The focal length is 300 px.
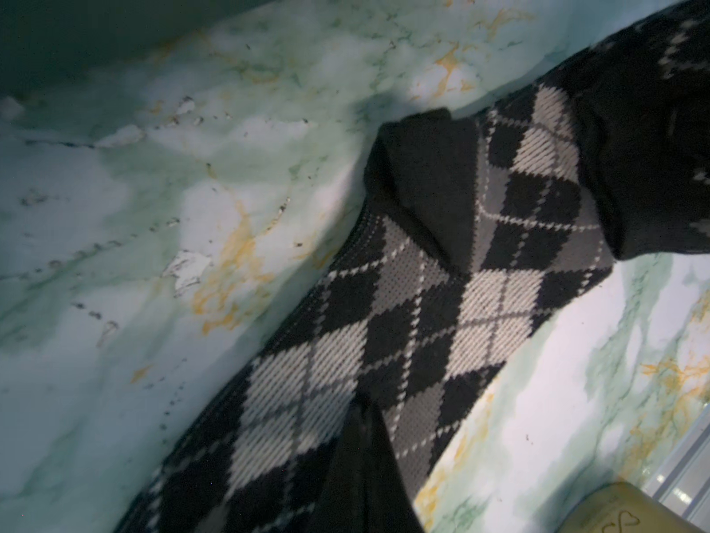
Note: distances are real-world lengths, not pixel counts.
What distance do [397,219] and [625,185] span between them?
3.68 inches

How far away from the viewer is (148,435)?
0.087 m

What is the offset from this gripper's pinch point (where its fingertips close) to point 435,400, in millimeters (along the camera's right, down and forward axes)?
(26, -3, 6)

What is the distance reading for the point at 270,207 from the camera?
0.295 feet

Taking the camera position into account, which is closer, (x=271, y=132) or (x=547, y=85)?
(x=271, y=132)

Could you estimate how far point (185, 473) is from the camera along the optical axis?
0.273 ft

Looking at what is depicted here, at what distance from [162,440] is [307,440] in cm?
4.1

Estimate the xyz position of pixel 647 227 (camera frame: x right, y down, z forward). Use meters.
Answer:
(0.113, -0.014, 0.112)

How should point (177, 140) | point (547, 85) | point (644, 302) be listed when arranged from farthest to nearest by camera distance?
1. point (644, 302)
2. point (547, 85)
3. point (177, 140)

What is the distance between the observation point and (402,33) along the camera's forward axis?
9.6 centimetres

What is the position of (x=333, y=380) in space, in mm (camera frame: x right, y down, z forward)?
(-6, 32, 92)

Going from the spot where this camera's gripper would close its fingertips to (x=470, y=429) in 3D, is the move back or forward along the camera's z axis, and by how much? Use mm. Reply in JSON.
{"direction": "forward", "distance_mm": 25}

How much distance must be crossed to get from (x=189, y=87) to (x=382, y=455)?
0.102 meters

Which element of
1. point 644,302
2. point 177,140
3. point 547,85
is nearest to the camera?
point 177,140

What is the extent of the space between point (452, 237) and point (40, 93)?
4.45 inches

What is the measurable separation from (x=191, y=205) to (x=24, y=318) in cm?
4.6

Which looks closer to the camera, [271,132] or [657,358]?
[271,132]

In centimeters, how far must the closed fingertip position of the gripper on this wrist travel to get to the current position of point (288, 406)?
2.3

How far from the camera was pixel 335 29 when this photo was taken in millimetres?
90

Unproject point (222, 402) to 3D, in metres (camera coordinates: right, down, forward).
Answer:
(-0.037, 0.035, 0.087)

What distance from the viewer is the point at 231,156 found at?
85 mm

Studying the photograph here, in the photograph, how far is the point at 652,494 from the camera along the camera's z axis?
165mm

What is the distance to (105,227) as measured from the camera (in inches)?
3.07

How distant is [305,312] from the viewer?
3.50 inches

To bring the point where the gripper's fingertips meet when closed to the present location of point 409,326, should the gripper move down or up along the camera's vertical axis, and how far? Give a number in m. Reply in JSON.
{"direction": "up", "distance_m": 0.027}

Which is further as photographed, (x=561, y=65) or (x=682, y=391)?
(x=682, y=391)
